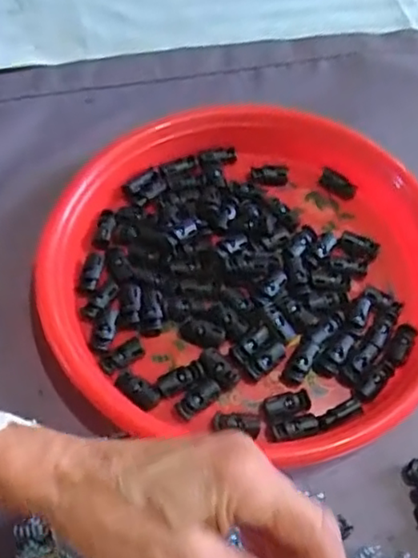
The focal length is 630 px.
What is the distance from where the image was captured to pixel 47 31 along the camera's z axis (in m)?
0.532

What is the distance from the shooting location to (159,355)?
387 millimetres

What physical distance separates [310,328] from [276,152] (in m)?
0.143

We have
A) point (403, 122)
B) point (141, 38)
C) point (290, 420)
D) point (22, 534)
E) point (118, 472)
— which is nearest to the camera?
point (118, 472)

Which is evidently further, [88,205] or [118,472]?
[88,205]

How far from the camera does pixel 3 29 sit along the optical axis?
0.547 m

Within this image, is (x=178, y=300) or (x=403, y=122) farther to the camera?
(x=403, y=122)

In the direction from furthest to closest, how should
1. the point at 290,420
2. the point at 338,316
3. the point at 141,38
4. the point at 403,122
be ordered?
the point at 141,38, the point at 403,122, the point at 338,316, the point at 290,420

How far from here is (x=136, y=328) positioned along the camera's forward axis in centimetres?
39.2

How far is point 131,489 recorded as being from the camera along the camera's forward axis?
0.764 ft

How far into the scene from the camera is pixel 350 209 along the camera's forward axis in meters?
0.453

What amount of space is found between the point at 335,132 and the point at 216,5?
203 millimetres

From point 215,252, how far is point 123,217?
70 millimetres

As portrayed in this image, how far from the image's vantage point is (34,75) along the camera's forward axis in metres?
0.507

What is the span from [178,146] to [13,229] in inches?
5.02

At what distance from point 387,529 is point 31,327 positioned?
23.6 centimetres

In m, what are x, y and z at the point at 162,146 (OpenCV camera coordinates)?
(-0.032, -0.092, 0.457)

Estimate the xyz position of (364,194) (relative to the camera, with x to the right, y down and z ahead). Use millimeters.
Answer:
(110, -59, 448)

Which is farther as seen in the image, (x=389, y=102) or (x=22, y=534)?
(x=389, y=102)

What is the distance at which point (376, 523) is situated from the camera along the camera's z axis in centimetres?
33.8

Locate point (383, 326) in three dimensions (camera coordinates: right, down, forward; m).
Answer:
(0.109, 0.030, 0.392)

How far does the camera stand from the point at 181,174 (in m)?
0.456
